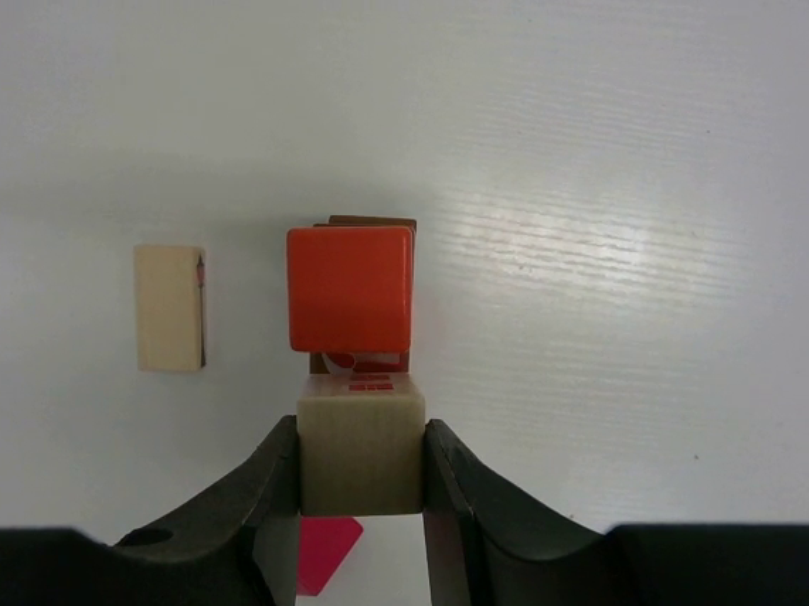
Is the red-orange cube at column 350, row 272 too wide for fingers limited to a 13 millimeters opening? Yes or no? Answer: yes
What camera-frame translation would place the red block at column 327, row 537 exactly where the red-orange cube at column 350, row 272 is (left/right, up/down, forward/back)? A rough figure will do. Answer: right 18 millimeters / up 113 millimeters / back 148 millimeters
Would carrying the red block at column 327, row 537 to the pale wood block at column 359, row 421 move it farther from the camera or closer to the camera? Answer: closer
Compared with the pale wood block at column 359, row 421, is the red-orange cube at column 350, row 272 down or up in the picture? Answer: up
